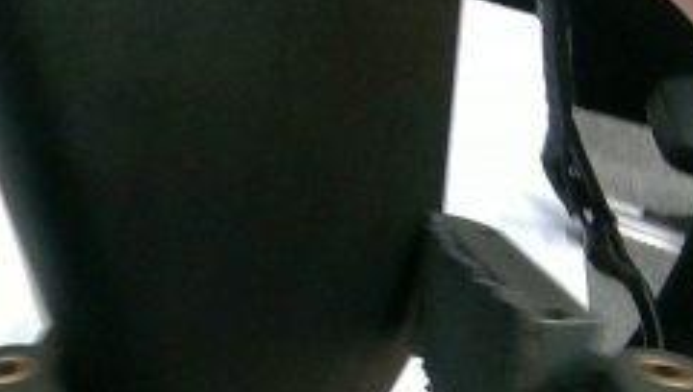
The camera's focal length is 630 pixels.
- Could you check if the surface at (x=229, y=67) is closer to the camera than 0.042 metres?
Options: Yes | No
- No
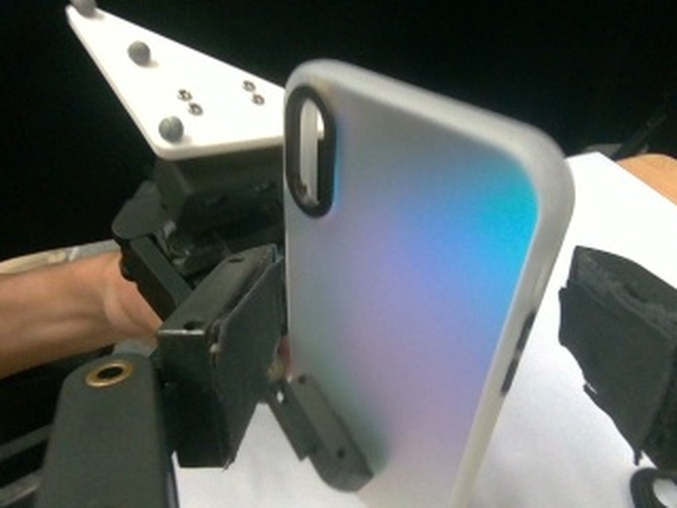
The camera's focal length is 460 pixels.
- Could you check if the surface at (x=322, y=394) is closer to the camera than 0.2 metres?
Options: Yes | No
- Yes
